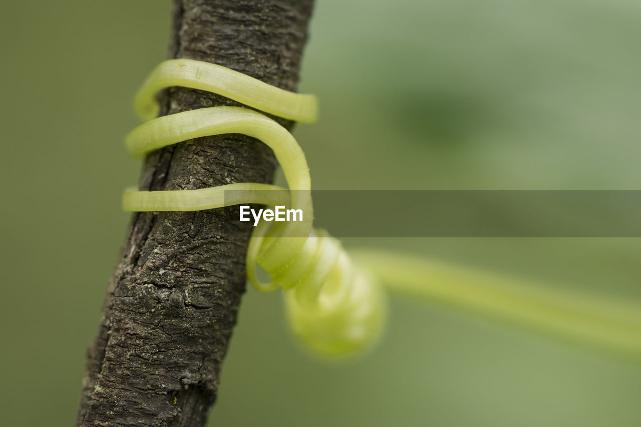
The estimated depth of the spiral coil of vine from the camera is 50 millimetres.
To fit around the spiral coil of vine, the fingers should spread 14 millimetres.
